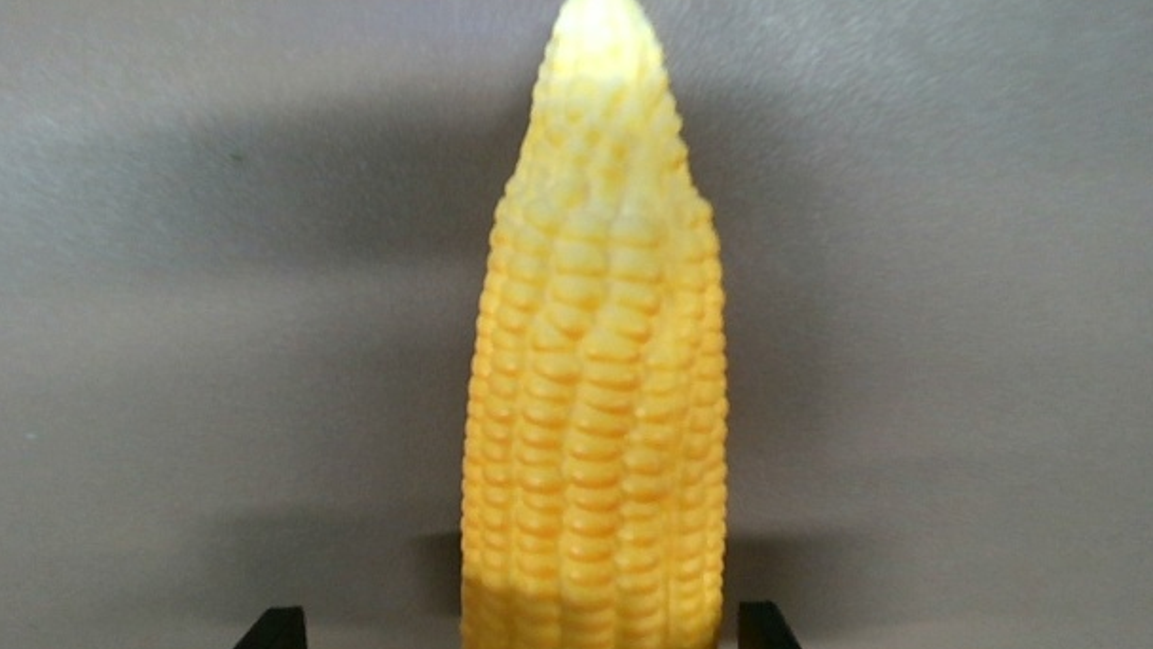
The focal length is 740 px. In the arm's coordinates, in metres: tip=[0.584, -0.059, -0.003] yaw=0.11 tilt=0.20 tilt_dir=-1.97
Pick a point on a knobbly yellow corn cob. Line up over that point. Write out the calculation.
Knobbly yellow corn cob: at (596, 395)
Where the gripper would land: (525, 613)
Error right in the picture ≈ 0.018 m
Error up in the picture ≈ 0.064 m
Picture right, in the arm's axes = (cos(yaw), sin(yaw)) = (cos(0.11), sin(0.11)) = (0.994, 0.110)
Picture up, in the arm's axes = (-sin(yaw), cos(yaw)) = (-0.110, 0.994)
Move = error right × picture right + error up × picture up = 0.018 × (0.994, 0.110) + 0.064 × (-0.110, 0.994) = (0.011, 0.066) m
Target = tip + move = (0.584, -0.059) + (0.011, 0.066) = (0.595, 0.007) m
Length of the move = √(0.011² + 0.066²) = 0.067 m
Lined up to begin with (within 0.02 m)? 0.067 ≥ 0.02, so no
